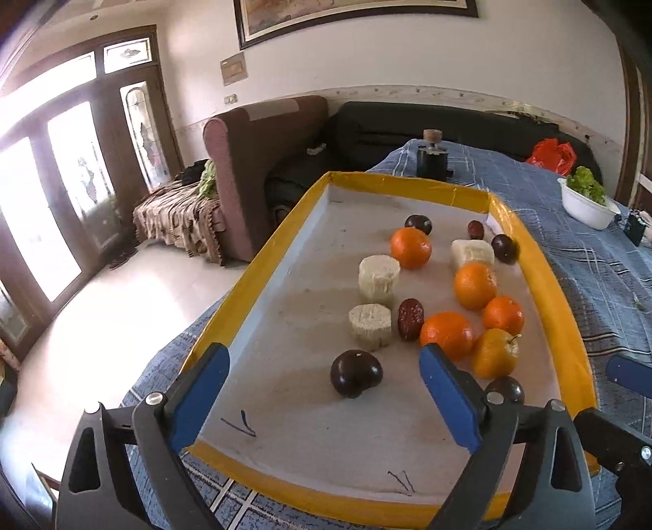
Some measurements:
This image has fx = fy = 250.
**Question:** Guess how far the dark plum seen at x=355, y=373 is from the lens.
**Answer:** Somewhere near 124 mm.

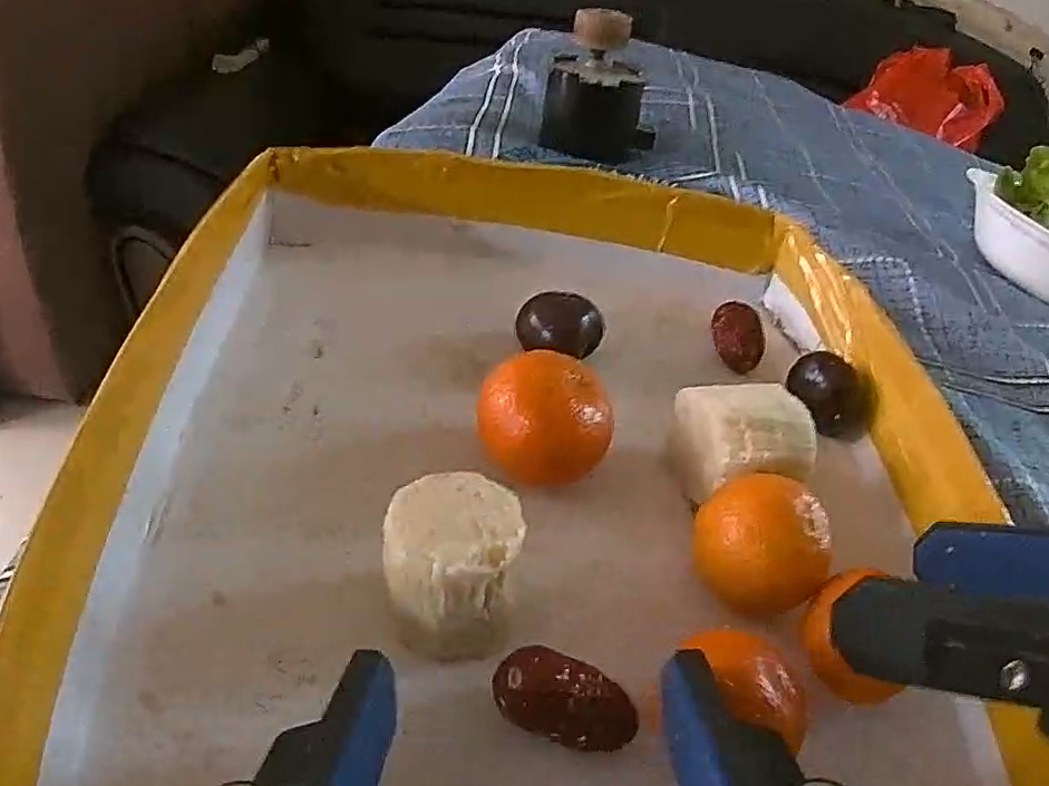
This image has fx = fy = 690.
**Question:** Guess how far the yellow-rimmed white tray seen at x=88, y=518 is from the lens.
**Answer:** Somewhere near 127 mm.

